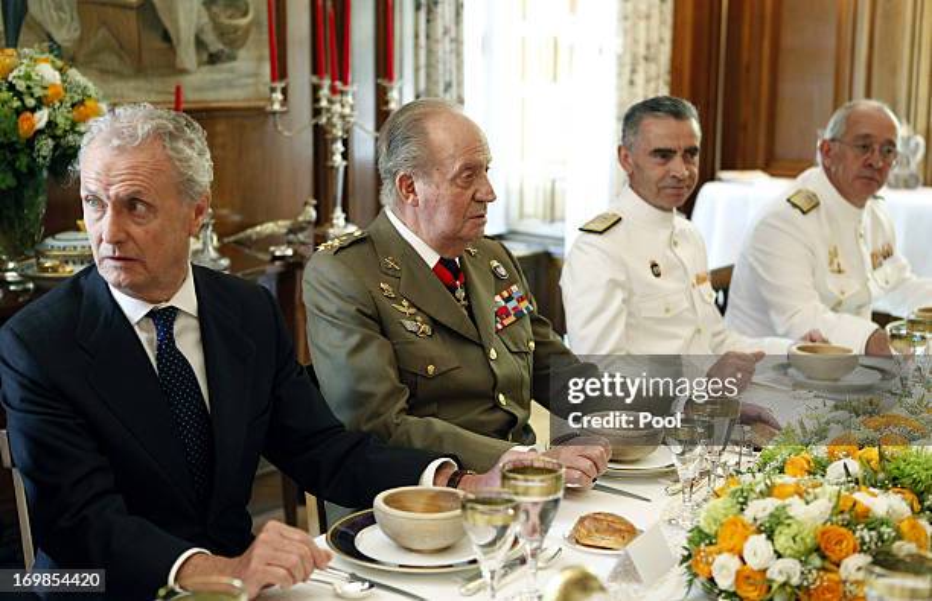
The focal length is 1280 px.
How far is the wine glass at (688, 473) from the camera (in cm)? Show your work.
Opposite edges: (677, 421), (693, 520)
True span ≈ 14.6 cm
Span in pixels = √((693 - 677)² + (520 - 421)²) = 100 px
Depth = focal length × true span / span in pixels = 1280 × 14.6 / 100 = 186.9 cm
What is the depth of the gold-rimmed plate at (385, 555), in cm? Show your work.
Opposite edges: (331, 526), (473, 569)
True span ≈ 20.3 cm
Span in pixels = √((473 - 331)² + (569 - 526)²) = 148 px
Depth = focal length × true span / span in pixels = 1280 × 20.3 / 148 = 175.6 cm
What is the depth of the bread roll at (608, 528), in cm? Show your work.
Opposite edges: (572, 527), (638, 534)
True span ≈ 9.5 cm
Span in pixels = √((638 - 572)² + (534 - 527)²) = 66 px
Depth = focal length × true span / span in pixels = 1280 × 9.5 / 66 = 184.2 cm
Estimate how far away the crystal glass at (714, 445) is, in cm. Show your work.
Opposite edges: (725, 396), (711, 485)
True span ≈ 13.0 cm
Span in pixels = √((725 - 711)² + (485 - 396)²) = 90 px
Depth = focal length × true span / span in pixels = 1280 × 13.0 / 90 = 184.9 cm
